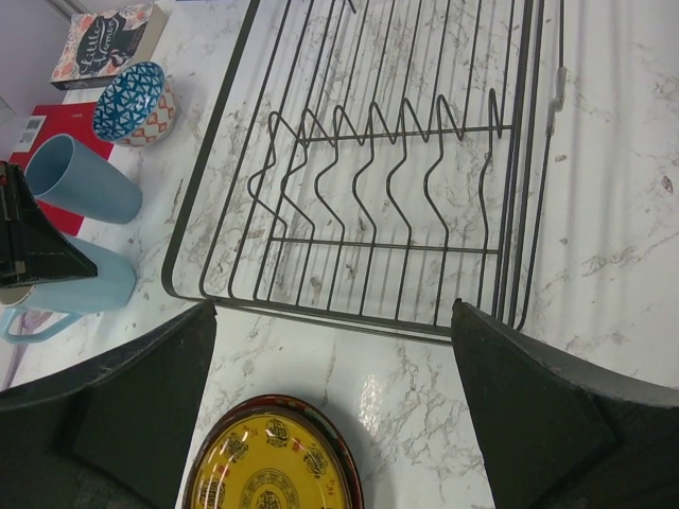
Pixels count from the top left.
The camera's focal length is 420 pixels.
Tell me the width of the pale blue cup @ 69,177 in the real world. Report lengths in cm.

6.8

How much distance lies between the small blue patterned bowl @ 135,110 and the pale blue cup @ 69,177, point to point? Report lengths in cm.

17.5

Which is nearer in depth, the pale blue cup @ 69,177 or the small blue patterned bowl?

pale blue cup

